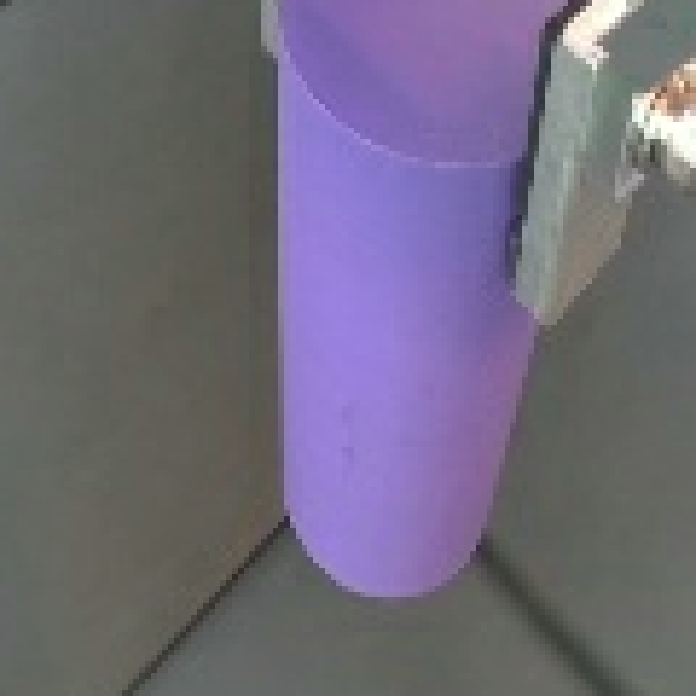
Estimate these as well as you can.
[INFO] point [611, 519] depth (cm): 39
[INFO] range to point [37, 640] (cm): 37
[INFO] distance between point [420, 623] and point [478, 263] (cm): 28
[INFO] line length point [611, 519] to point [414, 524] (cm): 21
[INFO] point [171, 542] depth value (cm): 40
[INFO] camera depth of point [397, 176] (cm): 13
